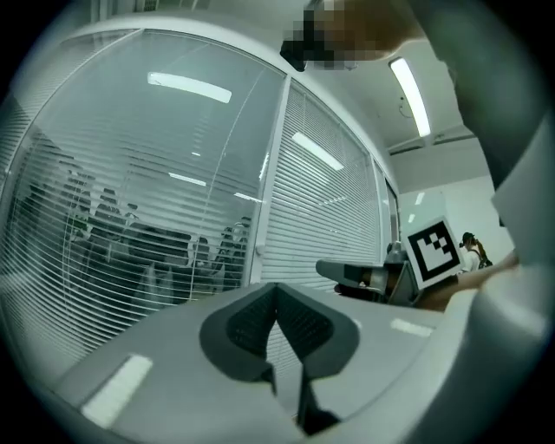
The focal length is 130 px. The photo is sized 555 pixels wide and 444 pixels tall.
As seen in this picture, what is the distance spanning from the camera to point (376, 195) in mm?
1075

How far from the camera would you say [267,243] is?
0.426 m

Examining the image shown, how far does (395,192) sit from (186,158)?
2734 mm

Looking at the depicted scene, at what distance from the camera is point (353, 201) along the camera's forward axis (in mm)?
786

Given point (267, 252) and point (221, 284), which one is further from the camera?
point (267, 252)

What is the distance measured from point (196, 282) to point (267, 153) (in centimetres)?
47.6

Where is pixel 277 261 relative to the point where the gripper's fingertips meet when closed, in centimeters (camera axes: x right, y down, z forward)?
(-1.2, 8.6, 32.6)

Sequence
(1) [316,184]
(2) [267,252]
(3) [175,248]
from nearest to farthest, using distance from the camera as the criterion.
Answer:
1. (3) [175,248]
2. (2) [267,252]
3. (1) [316,184]

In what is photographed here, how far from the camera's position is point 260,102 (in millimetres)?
475

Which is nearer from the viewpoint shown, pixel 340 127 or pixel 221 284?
pixel 221 284

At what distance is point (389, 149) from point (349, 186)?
9.191 feet

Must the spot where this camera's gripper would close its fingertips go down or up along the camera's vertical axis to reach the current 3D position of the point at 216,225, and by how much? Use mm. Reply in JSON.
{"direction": "up", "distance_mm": 41}

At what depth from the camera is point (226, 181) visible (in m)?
0.375

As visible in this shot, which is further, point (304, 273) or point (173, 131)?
point (304, 273)

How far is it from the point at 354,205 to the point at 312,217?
0.424m

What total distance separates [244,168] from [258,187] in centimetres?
7.9

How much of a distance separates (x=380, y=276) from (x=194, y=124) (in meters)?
0.579

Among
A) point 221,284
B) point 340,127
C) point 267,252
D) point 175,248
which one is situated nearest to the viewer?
point 175,248

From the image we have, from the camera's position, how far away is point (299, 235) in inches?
19.92

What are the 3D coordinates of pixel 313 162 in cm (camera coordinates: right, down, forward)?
(17.7, -29.3, 61.4)

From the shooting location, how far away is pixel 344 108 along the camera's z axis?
1051 mm

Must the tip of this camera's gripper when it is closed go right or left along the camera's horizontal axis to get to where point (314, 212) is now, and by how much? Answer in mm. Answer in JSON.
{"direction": "right", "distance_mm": 153}

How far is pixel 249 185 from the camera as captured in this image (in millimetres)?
415

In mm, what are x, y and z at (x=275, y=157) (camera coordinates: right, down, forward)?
(-10, -231, 448)

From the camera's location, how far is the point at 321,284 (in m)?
0.542

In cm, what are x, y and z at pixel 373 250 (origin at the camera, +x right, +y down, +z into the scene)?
(75.6, 23.4, 89.5)

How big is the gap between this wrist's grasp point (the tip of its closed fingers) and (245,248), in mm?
296
